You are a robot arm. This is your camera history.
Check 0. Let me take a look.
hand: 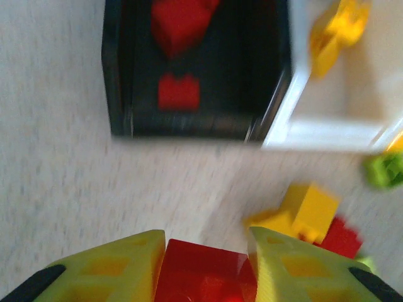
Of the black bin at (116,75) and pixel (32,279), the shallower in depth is pixel (32,279).
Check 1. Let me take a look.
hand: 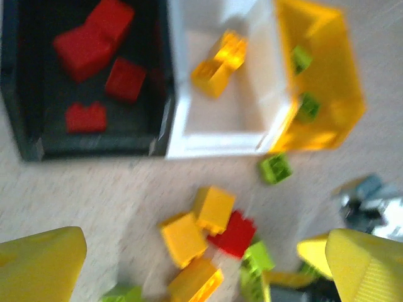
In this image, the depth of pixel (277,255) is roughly 30.0 cm.
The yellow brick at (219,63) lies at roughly 28.7 cm from the camera.
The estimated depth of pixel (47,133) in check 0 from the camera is 20.0 cm.
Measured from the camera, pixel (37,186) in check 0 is 19.4 cm away.
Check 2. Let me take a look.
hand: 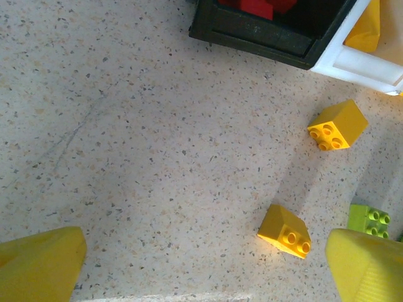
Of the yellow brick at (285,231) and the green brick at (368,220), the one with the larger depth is the green brick.
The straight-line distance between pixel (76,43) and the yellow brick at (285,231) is 22.0 cm.
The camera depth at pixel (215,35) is 19.2 cm.
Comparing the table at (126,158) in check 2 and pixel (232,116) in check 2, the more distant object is pixel (232,116) in check 2.
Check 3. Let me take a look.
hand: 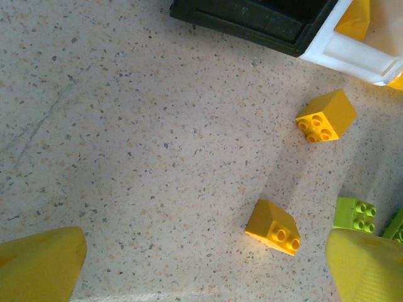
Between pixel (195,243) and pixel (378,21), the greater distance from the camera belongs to pixel (378,21).
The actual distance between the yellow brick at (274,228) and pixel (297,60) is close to 17.1 cm.
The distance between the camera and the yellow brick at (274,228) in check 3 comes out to 18.6 cm.
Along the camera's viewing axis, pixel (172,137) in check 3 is 19.0 cm out.
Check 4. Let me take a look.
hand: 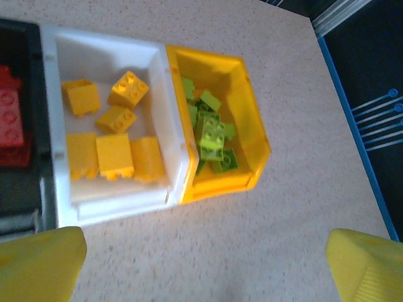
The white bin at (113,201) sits 23.6 cm from the camera.
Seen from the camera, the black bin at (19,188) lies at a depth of 23.5 cm.
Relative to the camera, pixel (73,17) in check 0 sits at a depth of 21.5 cm.
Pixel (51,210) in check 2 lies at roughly 16.8 cm from the camera.
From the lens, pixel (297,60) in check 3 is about 25.2 cm away.
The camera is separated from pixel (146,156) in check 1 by 23.1 cm.
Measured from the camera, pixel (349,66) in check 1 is 30.7 cm away.
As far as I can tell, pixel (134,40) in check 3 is 18.5 cm from the camera.
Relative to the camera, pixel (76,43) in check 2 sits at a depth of 18.7 cm.
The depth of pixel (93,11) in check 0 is 21.9 cm.
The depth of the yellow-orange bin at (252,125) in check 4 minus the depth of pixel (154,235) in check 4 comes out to 5.2 cm.
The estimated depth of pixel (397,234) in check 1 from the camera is 15.5 cm.
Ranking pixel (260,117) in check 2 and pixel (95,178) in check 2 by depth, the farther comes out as pixel (260,117) in check 2.
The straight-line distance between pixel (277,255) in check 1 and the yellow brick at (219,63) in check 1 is 24.4 cm.
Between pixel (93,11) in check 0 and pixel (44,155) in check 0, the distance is 13.4 cm.
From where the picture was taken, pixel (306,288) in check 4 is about 37.8 cm away.
